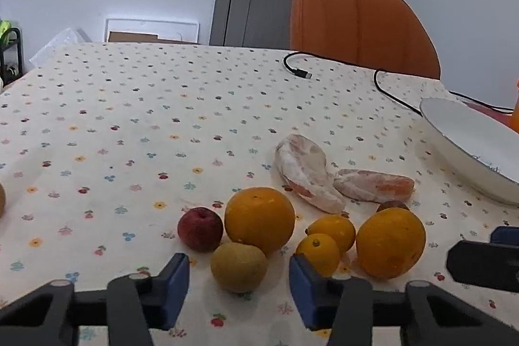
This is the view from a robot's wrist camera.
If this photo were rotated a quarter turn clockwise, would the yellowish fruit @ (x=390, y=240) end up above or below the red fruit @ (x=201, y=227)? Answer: Below
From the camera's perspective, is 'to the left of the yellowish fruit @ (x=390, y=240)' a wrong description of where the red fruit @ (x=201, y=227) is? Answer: No
